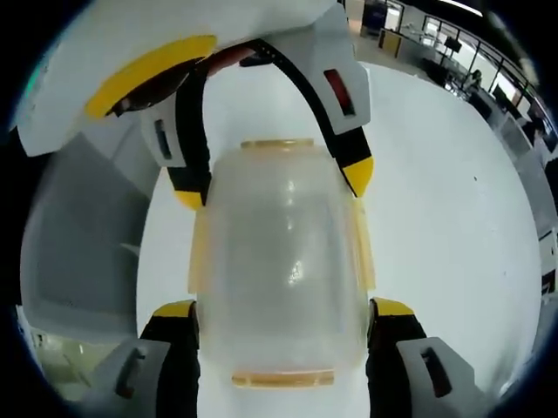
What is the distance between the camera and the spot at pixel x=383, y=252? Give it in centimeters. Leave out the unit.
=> 17.9
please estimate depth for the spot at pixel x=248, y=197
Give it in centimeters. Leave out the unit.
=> 17.9
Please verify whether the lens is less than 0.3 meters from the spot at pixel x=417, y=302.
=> yes
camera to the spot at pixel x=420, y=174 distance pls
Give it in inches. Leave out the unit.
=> 8.7
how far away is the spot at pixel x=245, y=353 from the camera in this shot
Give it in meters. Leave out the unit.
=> 0.121
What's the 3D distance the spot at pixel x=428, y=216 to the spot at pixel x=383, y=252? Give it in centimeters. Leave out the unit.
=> 9.7
